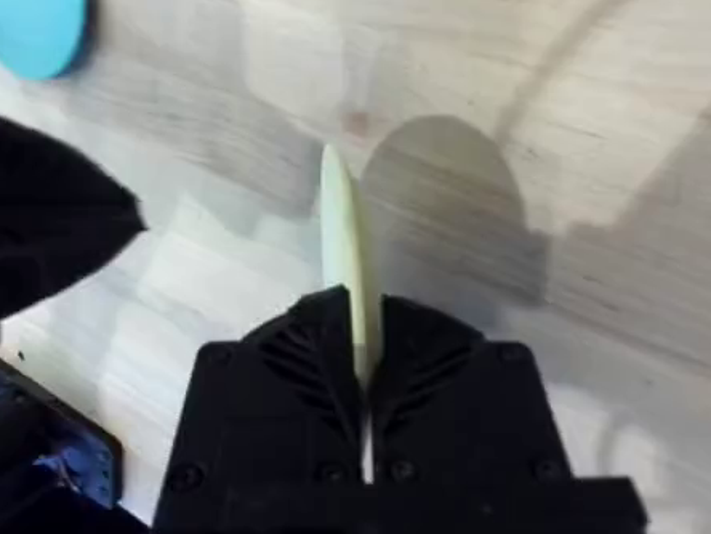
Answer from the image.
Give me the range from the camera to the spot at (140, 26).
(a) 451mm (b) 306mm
b

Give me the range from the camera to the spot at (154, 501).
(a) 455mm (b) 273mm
a

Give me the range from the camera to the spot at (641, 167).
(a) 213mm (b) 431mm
a

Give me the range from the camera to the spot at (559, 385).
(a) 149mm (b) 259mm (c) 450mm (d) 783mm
b

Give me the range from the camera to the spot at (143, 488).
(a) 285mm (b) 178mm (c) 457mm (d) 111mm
c

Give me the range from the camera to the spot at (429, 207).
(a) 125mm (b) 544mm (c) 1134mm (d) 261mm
d

